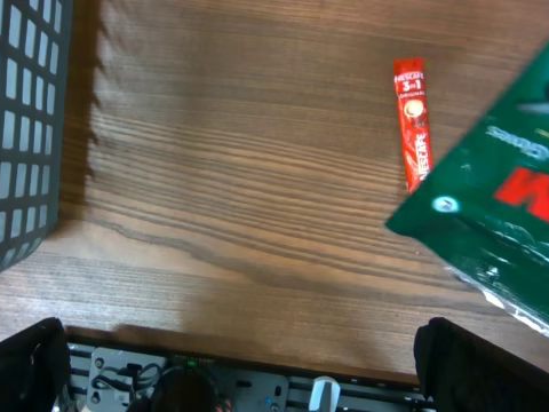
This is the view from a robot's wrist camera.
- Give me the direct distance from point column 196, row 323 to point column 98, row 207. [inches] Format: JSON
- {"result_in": 6.2}
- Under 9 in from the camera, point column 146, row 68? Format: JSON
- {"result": false}
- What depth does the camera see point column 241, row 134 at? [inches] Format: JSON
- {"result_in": 14.9}
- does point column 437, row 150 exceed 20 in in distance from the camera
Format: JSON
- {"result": false}
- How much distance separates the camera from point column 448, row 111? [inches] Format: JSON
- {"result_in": 15.3}
